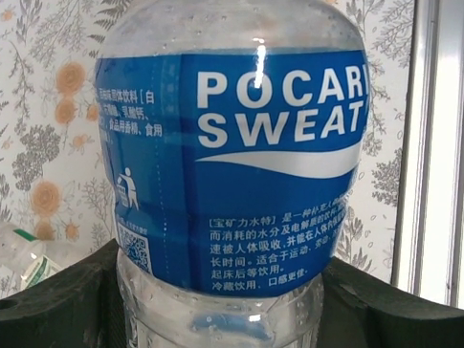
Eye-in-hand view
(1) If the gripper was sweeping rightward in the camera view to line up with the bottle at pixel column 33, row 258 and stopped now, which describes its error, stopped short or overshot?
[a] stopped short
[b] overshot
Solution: b
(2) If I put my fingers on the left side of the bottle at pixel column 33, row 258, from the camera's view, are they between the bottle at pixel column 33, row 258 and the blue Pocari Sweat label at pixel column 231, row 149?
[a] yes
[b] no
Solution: b
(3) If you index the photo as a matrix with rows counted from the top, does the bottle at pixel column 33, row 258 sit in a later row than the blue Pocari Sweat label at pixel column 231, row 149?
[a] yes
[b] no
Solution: a
